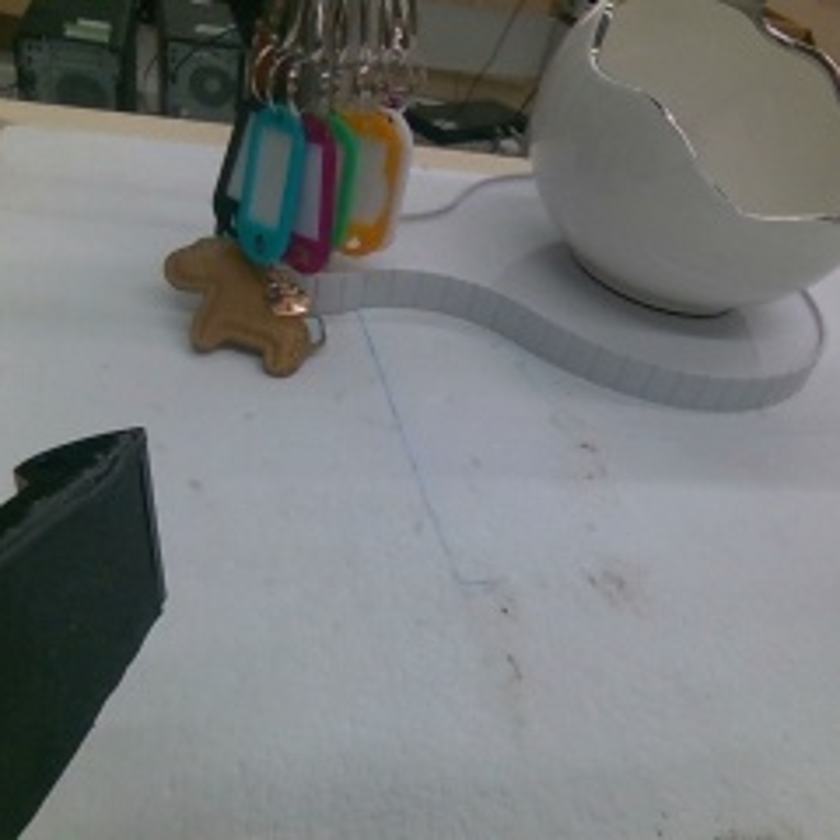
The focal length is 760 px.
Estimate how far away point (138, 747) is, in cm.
14.5
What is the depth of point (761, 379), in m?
0.282
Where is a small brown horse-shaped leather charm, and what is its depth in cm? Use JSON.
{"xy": [211, 271], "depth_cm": 24.6}
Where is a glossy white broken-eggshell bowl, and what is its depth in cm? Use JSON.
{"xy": [698, 113], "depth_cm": 33.1}
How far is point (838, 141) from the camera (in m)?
0.304
